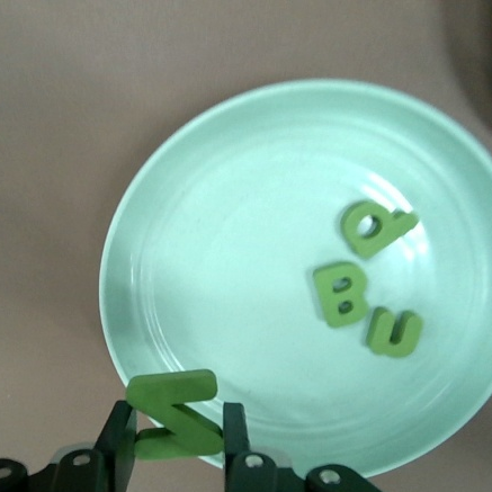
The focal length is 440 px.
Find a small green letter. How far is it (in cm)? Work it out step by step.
Position in the image: (388, 225)
Opposite edges: (363, 201), (391, 243)
Span in the image = sqrt((391 - 363)^2 + (243 - 201)^2) = 50 px
Real span: about 2.4 cm
Depth = focal length * real span / span in the image = 440 * 2.4 / 50 = 21.1 cm
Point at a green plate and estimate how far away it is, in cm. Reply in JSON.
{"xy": [226, 222], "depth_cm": 21.6}
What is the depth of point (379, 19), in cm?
19.3
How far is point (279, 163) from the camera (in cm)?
20.5
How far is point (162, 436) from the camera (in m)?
0.148
